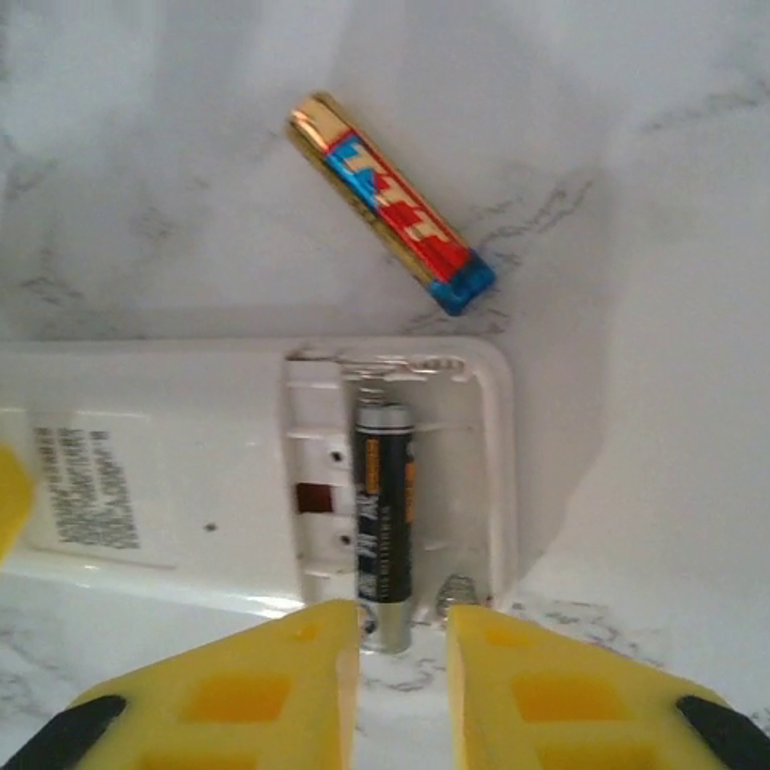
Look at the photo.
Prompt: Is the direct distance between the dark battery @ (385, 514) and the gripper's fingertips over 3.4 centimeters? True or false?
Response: false

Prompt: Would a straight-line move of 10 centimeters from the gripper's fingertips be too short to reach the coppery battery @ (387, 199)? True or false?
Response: false

